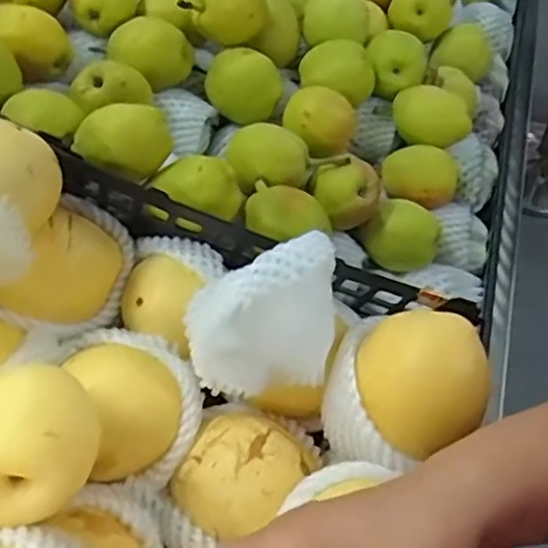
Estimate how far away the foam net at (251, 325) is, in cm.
41.3
